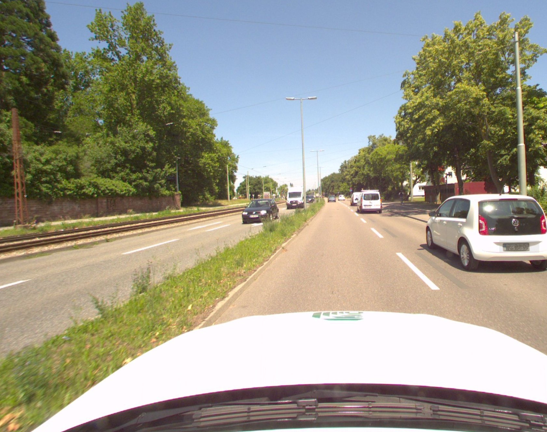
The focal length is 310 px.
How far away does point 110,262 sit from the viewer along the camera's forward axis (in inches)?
370

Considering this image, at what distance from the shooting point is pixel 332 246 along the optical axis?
30.7 feet

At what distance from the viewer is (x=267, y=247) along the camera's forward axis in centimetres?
836

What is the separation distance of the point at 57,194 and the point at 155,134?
16.0m

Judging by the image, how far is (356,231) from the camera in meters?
12.7

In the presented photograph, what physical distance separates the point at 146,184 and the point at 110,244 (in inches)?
1004

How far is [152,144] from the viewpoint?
40.8m

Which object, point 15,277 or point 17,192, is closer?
point 15,277

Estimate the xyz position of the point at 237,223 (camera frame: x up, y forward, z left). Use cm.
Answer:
(-41, 2051, 198)

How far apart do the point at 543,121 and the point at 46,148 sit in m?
35.7

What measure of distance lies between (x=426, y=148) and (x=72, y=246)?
21.7 meters

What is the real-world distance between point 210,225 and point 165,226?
105 inches

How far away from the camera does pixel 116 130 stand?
41.4 metres

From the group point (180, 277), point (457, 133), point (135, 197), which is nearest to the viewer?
point (180, 277)

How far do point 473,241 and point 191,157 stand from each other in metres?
50.4

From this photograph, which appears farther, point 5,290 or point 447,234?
point 5,290

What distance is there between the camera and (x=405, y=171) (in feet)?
141

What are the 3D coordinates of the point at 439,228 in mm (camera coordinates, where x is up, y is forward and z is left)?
(-319, 7114, -4089)

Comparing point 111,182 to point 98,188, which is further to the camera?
point 111,182

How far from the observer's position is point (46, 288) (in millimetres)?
7076

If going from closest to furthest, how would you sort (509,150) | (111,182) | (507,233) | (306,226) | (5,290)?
(507,233) < (5,290) < (306,226) < (509,150) < (111,182)

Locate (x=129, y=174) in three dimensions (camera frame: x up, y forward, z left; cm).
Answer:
(457, 3743, 1495)

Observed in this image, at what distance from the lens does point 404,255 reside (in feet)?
23.9
